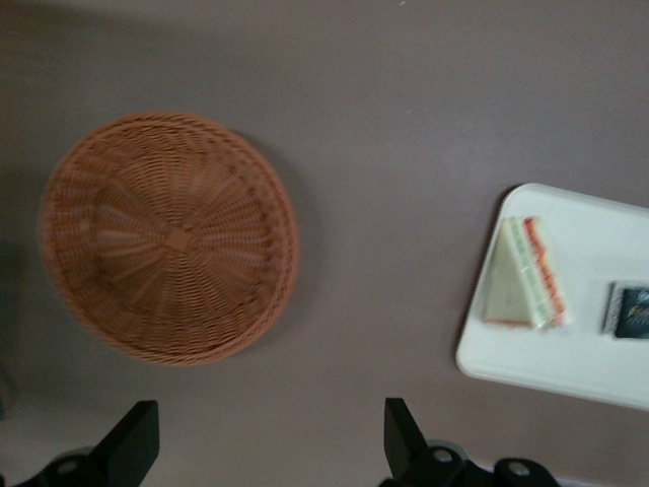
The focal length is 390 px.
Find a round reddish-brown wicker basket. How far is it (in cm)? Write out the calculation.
Pixel: (169, 228)
Edge pixels: (41, 238), (297, 238)
Size in pixels = 297 - 41 = 256 px
Real size ≈ 28.2 cm
Distance from the camera = focal length × real size / size in pixels = 390 × 28.2 / 256 = 43.0 cm
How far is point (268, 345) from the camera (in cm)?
50.7
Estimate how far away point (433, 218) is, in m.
0.494
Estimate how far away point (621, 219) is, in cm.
51.1
